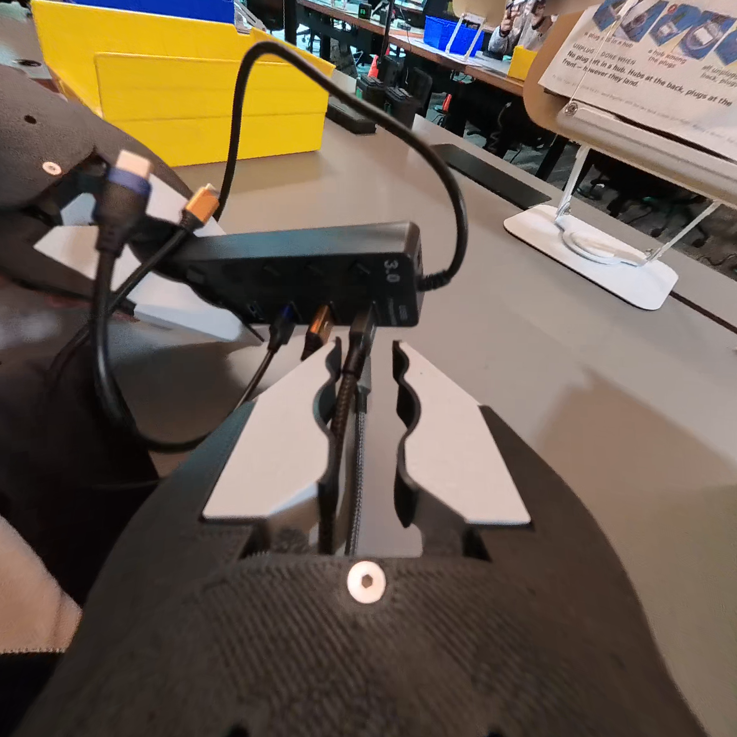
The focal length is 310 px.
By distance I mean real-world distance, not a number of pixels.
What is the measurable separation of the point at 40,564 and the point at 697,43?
25.19 inches

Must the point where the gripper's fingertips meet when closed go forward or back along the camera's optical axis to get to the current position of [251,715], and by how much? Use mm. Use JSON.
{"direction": "back", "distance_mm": 115}

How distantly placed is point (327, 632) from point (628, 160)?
467 millimetres

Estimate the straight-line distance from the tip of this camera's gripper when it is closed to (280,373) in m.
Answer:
0.10

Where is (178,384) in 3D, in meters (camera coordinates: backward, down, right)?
(-0.208, 0.011, -0.128)

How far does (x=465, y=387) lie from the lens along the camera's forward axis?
0.25 metres

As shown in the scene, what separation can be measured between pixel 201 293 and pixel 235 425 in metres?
0.12

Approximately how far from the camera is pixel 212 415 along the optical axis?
0.20 metres

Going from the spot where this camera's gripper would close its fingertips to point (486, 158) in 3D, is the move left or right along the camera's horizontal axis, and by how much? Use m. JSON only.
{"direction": "right", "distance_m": 0.244}

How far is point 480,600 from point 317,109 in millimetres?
574

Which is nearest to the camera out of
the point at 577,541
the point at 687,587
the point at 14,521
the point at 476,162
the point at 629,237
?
the point at 577,541

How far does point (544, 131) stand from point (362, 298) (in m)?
2.14

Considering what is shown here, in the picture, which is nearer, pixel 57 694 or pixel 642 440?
pixel 57 694

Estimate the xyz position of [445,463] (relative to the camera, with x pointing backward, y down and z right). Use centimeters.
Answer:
(-7.5, 2.3, 1.9)

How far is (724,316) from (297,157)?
2.059 ft

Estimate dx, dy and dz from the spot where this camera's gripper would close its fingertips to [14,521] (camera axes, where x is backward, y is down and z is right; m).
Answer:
(-0.054, 0.116, -0.236)

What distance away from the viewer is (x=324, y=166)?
46.8cm

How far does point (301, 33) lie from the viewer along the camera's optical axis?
379.0 cm

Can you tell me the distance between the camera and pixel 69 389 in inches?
11.05

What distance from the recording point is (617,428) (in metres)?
0.25

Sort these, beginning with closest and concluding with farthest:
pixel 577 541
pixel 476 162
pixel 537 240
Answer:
pixel 577 541, pixel 537 240, pixel 476 162

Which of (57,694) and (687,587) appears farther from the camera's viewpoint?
(687,587)

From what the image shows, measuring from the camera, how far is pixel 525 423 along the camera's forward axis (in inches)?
9.47

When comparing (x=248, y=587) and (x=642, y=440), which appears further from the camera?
(x=642, y=440)

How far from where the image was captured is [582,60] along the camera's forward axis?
317mm

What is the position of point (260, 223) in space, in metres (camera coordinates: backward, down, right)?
(-0.344, -0.161, -0.121)

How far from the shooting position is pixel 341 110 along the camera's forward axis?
1.943 feet
